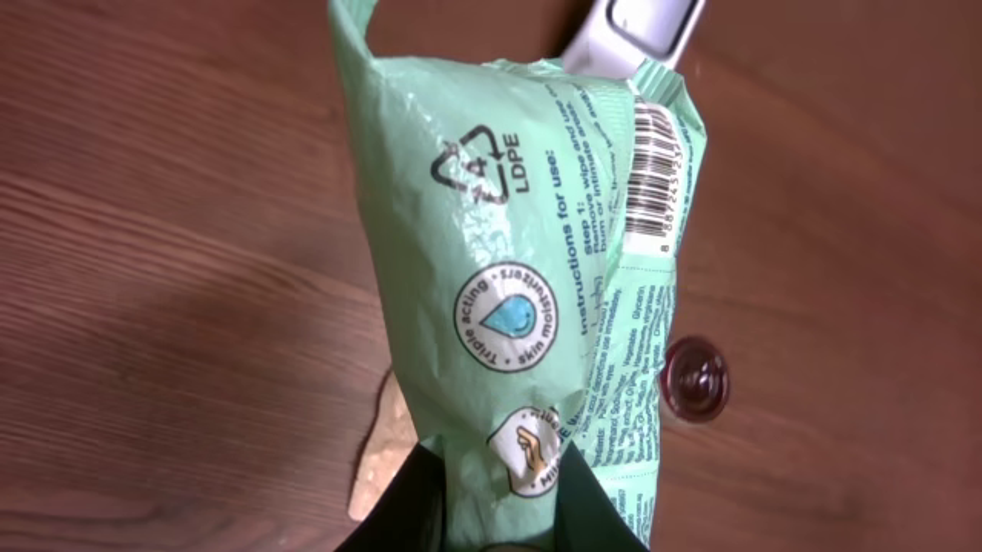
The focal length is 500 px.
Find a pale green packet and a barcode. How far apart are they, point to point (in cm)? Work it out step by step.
Pale green packet: pixel (530, 161), depth ≈ 7.1 cm
Barcode: pixel (660, 158), depth ≈ 10.1 cm
Difference in the image plane ≈ 3.0 cm
Depth difference = 10.1 - 7.1 = 3.0 cm
Total distance = sqrt(difference in the image plane^2 + depth difference^2) = sqrt(3.0^2 + 3.0^2) = 4.2 cm
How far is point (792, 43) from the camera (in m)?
0.60
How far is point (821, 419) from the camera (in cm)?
51.9
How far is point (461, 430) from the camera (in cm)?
7.2
